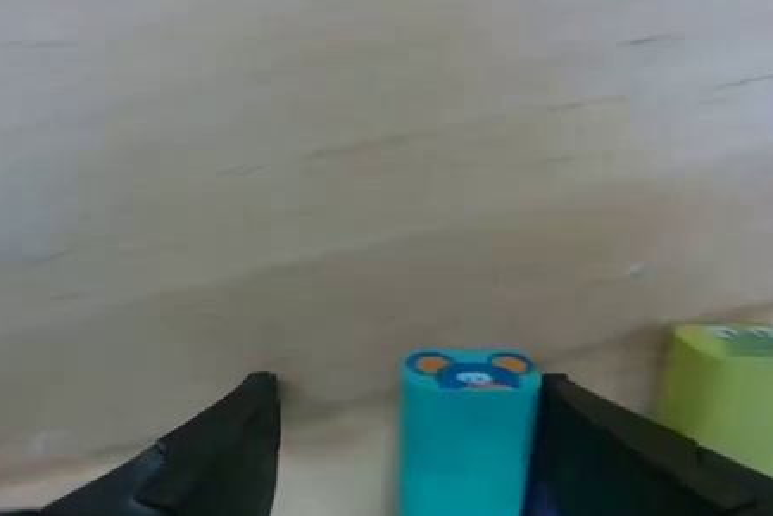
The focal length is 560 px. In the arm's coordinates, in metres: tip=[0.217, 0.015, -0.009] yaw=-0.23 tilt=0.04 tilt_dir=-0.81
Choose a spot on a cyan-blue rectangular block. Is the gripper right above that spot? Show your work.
Cyan-blue rectangular block: pixel (470, 389)
Spot straight below the gripper: (410, 398)
Gap right in the image ≈ 0.010 m
Gap up in the image ≈ 0.006 m
Image right, in the arm's axes = (cos(yaw), sin(yaw)) = (cos(-0.23), sin(-0.23)) = (0.974, -0.228)
Image up, in the arm's axes = (-sin(yaw), cos(yaw)) = (0.228, 0.974)
Move = gap right × image right + gap up × image up = 0.010 × (0.974, -0.228) + 0.006 × (0.228, 0.974) = (0.011, 0.004) m
Goal = tip + move = (0.217, 0.015) + (0.011, 0.004) = (0.228, 0.019) m
Distance to move = √(0.011² + 0.004²) = 0.012 m
Lined up (within 0.02 m)? 0.012 < 0.02, so yes
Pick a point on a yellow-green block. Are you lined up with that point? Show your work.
Yellow-green block: pixel (746, 371)
Spot straight below the gripper: (410, 398)
Gap right in the image ≈ 0.060 m
Gap up in the image ≈ 0.009 m
Image right, in the arm's axes = (cos(yaw), sin(yaw)) = (cos(-0.23), sin(-0.23)) = (0.974, -0.228)
Image up, in the arm's axes = (-sin(yaw), cos(yaw)) = (0.228, 0.974)
Move = gap right × image right + gap up × image up = 0.060 × (0.974, -0.228) + 0.009 × (0.228, 0.974) = (0.060, -0.005) m
Goal = tip + move = (0.217, 0.015) + (0.060, -0.005) = (0.277, 0.010) m
Distance to move = √(0.060² + (-0.005)²) = 0.060 m
Lined up (within 0.02 m)? 0.060 ≥ 0.02, so no
